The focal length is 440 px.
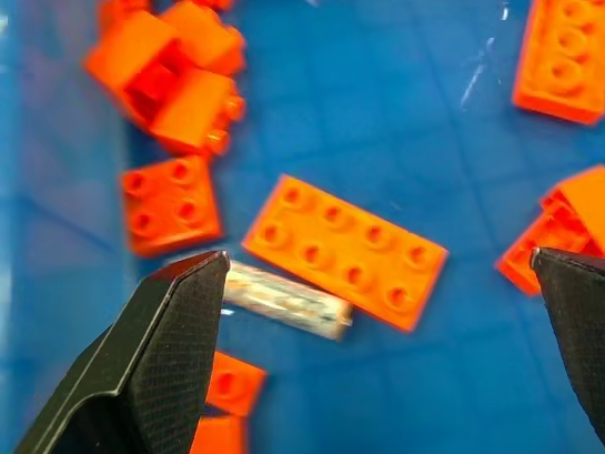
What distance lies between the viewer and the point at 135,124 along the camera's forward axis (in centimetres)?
16.2

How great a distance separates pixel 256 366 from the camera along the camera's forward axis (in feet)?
0.45

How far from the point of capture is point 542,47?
0.16m

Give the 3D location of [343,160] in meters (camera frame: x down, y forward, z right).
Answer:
(-0.024, 0.160, 0.015)

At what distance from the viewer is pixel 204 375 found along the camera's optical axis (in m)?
0.08

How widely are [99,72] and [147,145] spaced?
0.094ft

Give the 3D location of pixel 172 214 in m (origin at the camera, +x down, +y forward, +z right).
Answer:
(-0.004, 0.149, -0.044)

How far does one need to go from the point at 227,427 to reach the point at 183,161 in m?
0.09

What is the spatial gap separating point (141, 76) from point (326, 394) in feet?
0.40

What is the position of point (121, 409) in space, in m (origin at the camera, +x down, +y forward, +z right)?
(0.024, 0.058, -0.024)

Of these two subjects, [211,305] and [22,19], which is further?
[22,19]

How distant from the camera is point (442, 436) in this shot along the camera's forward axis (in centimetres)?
12.8

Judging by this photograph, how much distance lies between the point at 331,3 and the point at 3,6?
0.390ft

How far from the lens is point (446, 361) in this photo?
0.443 ft

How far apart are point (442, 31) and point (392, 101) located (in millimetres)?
41

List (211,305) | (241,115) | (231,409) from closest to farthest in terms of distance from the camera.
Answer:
(211,305) < (231,409) < (241,115)

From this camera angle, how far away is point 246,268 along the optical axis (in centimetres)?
14.5

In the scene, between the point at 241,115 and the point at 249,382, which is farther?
the point at 241,115

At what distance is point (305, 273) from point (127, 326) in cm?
8.0

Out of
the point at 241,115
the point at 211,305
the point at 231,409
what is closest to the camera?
the point at 211,305

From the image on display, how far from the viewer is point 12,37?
122mm

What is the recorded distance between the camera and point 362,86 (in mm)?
171
